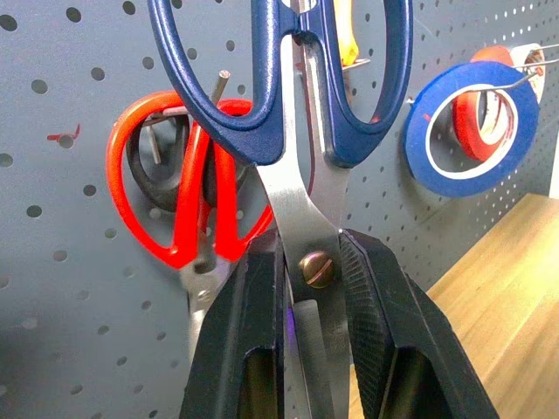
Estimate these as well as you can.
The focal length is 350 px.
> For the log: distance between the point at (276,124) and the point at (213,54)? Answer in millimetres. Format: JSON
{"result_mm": 125}
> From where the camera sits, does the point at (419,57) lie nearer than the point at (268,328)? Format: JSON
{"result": false}
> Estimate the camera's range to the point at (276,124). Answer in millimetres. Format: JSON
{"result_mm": 87}
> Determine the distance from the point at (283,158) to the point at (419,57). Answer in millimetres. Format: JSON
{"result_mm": 266}
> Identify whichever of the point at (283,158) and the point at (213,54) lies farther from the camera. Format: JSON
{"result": "point at (213,54)"}
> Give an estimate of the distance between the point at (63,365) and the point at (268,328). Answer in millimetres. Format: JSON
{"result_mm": 177}
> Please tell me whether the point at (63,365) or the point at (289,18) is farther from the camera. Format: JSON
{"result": "point at (63,365)"}
